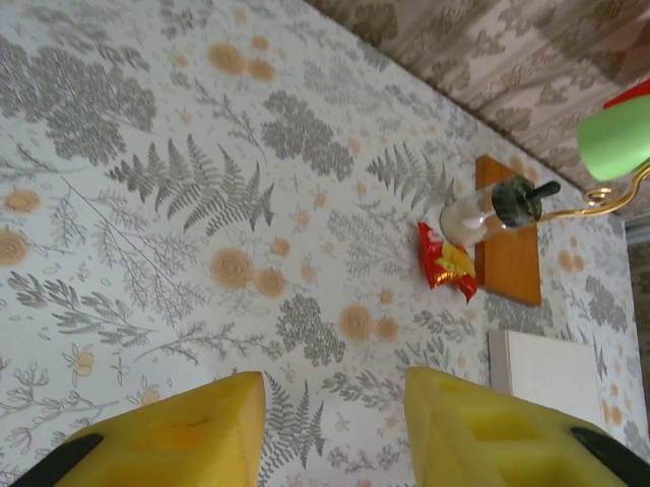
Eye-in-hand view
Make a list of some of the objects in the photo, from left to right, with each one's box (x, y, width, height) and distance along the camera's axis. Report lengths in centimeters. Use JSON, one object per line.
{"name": "patterned curtain", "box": [308, 0, 342, 189], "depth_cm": 56.8}
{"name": "red snack packet", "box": [418, 222, 59, 80], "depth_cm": 47.6}
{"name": "glass jar", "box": [440, 175, 120, 73], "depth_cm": 45.1}
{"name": "brown wooden board", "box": [475, 155, 66, 151], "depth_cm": 56.2}
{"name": "white box", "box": [489, 331, 117, 99], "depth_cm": 53.6}
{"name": "green cup", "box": [577, 95, 73, 86], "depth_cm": 43.2}

